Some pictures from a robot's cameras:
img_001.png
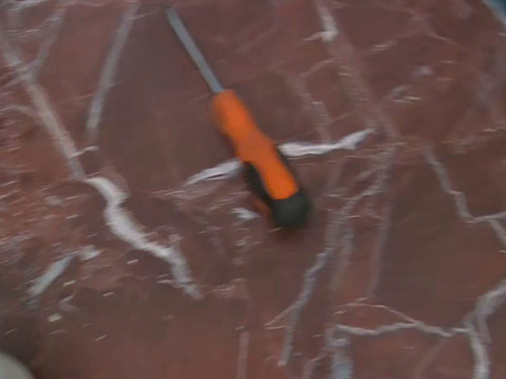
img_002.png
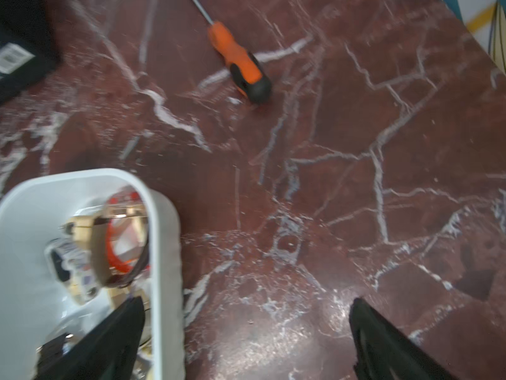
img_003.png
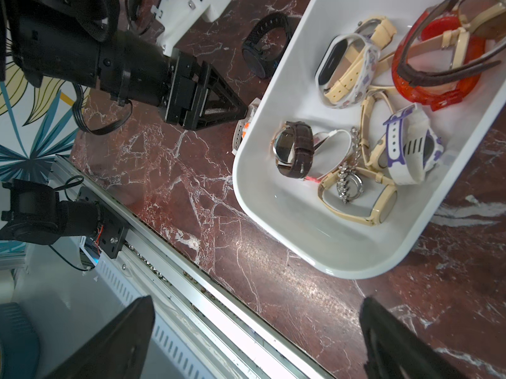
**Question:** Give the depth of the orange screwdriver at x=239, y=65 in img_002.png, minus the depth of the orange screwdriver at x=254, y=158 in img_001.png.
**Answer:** -6.2 centimetres

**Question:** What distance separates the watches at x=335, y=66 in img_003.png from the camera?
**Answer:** 22.8 centimetres

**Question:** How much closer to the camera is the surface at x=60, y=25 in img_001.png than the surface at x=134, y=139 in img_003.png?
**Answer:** 7.3 centimetres

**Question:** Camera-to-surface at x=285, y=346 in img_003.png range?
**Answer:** 24.3 centimetres

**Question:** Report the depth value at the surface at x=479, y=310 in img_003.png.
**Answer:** 17.4 centimetres

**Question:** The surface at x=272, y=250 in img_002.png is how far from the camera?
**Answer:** 21.0 centimetres

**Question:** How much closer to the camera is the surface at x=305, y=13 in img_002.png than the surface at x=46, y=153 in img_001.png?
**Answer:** 7.6 centimetres

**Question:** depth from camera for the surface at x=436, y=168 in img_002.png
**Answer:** 20.2 centimetres

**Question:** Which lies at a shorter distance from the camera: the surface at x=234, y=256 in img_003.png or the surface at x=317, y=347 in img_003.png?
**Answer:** the surface at x=317, y=347 in img_003.png

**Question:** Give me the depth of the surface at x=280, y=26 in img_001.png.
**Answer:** 33.7 centimetres

